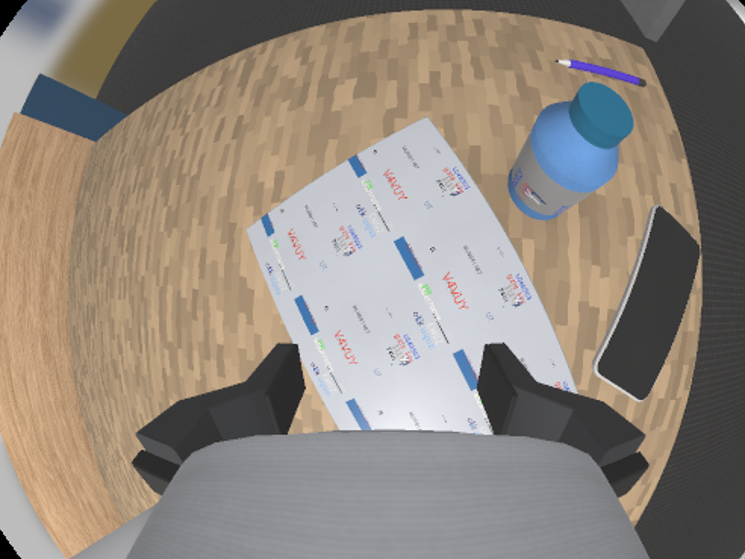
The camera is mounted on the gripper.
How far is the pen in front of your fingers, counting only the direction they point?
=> Roughly 0.142 meters ahead of the tips.
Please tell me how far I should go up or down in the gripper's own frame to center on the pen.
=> Around 0.209 meters up, I think.
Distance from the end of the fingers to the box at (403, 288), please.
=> The gap is 0.070 meters.
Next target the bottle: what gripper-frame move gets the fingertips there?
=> That's 0.085 meters to the right, 0.087 meters up and 0.037 meters forward.
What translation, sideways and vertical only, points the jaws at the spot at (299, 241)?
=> Shift 0.059 meters to the left and 0.031 meters up.
